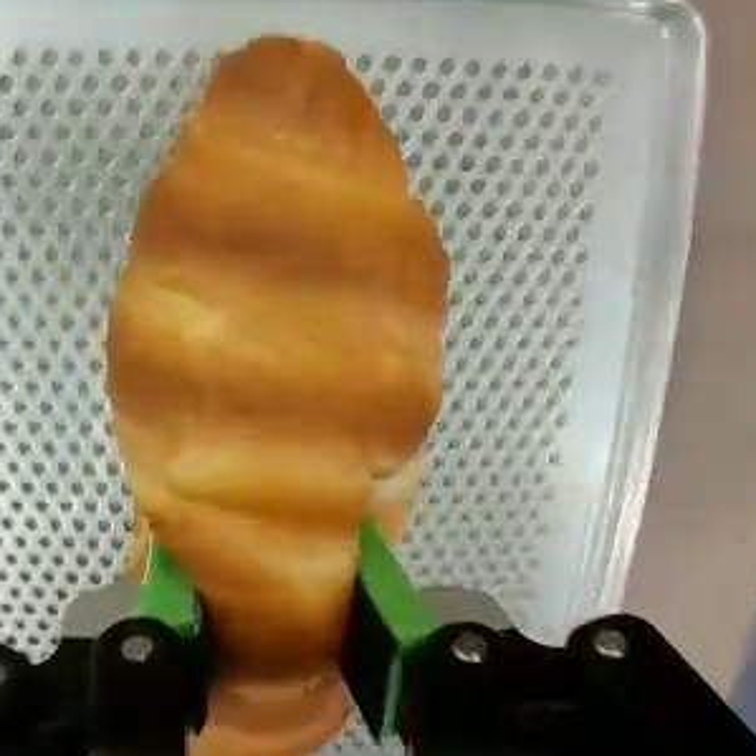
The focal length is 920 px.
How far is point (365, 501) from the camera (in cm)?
12.0
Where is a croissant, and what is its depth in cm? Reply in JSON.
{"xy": [279, 299], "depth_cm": 11.5}
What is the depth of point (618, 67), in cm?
26.1
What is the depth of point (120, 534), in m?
0.29
